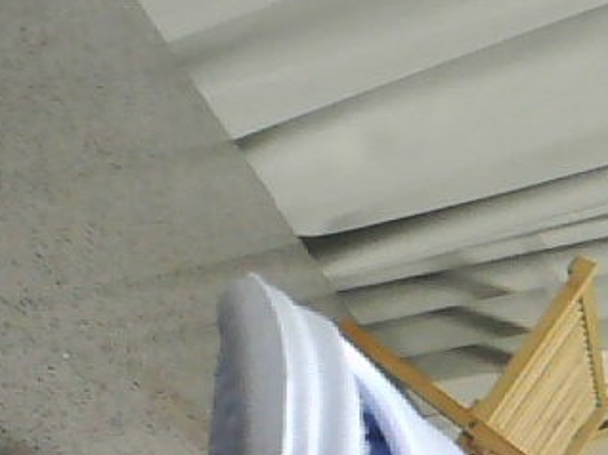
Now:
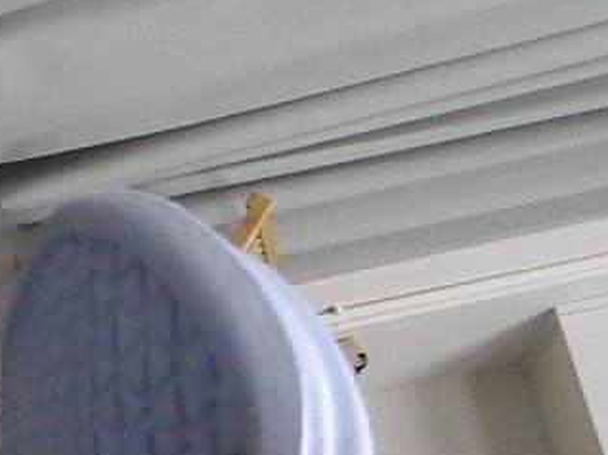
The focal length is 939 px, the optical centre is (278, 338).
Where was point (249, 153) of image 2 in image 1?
[571, 217]
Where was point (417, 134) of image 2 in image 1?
out of view
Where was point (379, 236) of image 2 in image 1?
out of view
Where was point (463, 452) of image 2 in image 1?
out of view
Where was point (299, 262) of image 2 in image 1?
out of view
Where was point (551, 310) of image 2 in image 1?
out of view
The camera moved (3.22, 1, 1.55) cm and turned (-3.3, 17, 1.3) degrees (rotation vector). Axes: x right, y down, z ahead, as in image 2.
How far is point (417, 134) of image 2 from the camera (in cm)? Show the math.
In image 1: out of view, so can't triangulate
Depth ≈ 102.8 cm
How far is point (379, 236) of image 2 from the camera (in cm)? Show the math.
In image 1: out of view, so can't triangulate
Depth ≈ 123.7 cm
